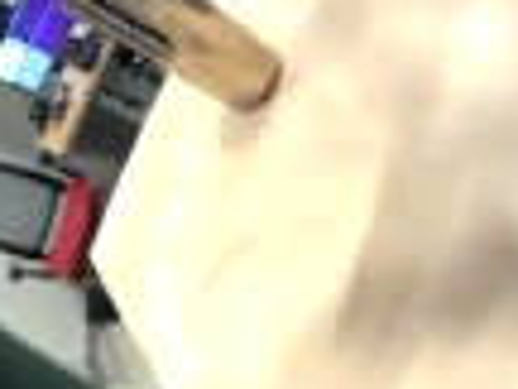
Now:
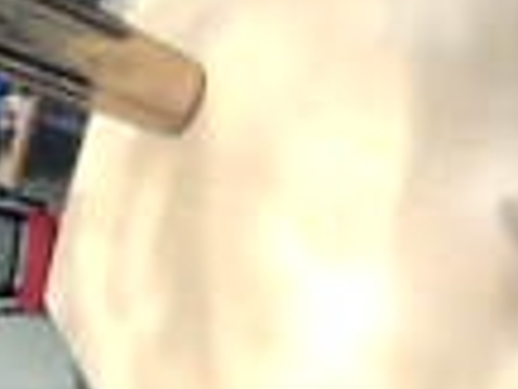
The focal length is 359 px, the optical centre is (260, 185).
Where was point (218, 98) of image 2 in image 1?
[293, 85]
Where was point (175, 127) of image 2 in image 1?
[248, 106]
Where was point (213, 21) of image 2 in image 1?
[295, 19]
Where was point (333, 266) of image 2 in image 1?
[392, 220]
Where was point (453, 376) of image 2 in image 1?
[483, 306]
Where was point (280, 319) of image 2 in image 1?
[342, 262]
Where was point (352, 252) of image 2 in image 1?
[409, 209]
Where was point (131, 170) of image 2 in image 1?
[206, 140]
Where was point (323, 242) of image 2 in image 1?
[386, 201]
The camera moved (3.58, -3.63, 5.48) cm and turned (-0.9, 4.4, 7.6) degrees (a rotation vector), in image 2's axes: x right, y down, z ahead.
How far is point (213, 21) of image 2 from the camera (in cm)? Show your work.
Same point in image 1: (295, 19)
Lens distortion: too large to triangulate
Depth by eye ≈ 35.3 cm
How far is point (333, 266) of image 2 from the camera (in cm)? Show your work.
Same point in image 1: (392, 220)
Lens distortion: small
With the camera's turn undone = (392, 220) rotated by (0.9, -4.4, -7.6) degrees = (364, 198)
Parallax in y = 198 − 266 = -68 px
Pixels from centre = 198 − 185 = 13 px
Depth = (focal length × move down − pixels from centre × move ahead) ÷ parallax = (359 × (-3.63) − 13 × 5.48) ÷ (-68) = (-1303.17 − 71.24) ÷ (-68) = -1374.41 ÷ (-68) = 20.2 cm
